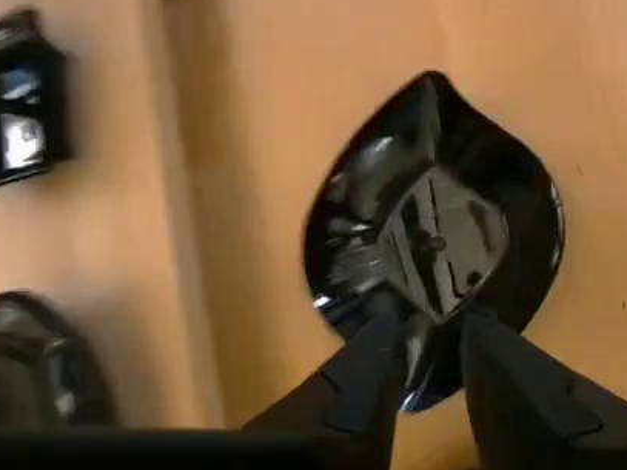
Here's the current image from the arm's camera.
[request] Work out how far point (x=372, y=83) is from the camera's viewpoint. (Unit: meters) A rough figure will do.
[reply] The camera sees point (x=372, y=83) at a depth of 0.19 m.
[request] If I'm looking through this camera, how far away is point (x=486, y=395)? (Unit: meters) A rough figure will do.
[reply] From the lens, point (x=486, y=395) is about 0.08 m away.
[request] Okay, point (x=472, y=76) versus point (x=315, y=412): which one's closer to the camera?
[reply] From the camera's viewpoint, the closer of point (x=472, y=76) and point (x=315, y=412) is point (x=315, y=412).
[request] How far is point (x=296, y=174) to point (x=372, y=83)? (Unit: meters) A rough figure will do.
[reply] In the real scene, point (x=296, y=174) and point (x=372, y=83) are separated by 0.05 m, point to point.
[request] Could you tell me how far apart point (x=315, y=412) and point (x=486, y=395) really are? (Unit: meters) A rough figure will do.
[reply] Measured in 3D, the distance from point (x=315, y=412) to point (x=486, y=395) is 0.03 m.
[request] Distance of point (x=315, y=113) from the lens? (Unit: meters) A rough figure will do.
[reply] Point (x=315, y=113) appears at a camera distance of 0.20 m.
[request] Where along the depth axis is point (x=419, y=6), counting from the camera? (Unit: meters) A rough figure will do.
[reply] The distance between the lens and point (x=419, y=6) is 0.18 m.
